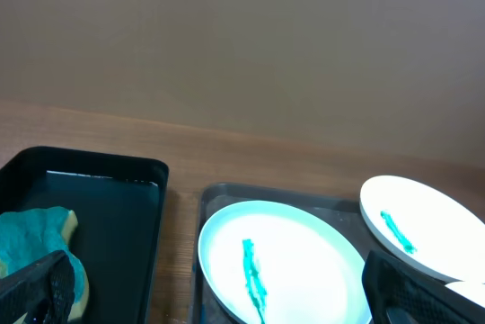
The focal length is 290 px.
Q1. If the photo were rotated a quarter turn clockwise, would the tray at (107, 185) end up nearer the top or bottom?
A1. top

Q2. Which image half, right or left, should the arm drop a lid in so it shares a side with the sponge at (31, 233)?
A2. left

